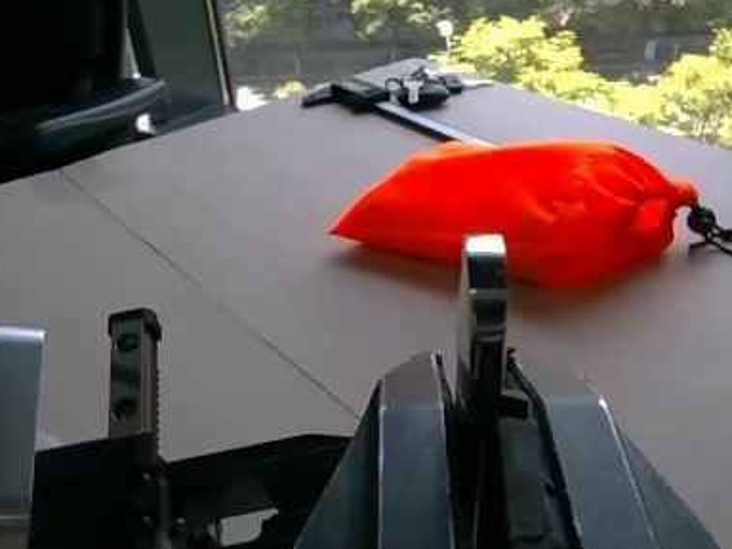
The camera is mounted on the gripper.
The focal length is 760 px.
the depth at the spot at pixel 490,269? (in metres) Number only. 0.074
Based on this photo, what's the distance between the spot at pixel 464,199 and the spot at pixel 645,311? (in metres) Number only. 0.129
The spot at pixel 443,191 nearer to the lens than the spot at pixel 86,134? yes
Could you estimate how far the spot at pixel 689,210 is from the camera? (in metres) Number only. 0.523
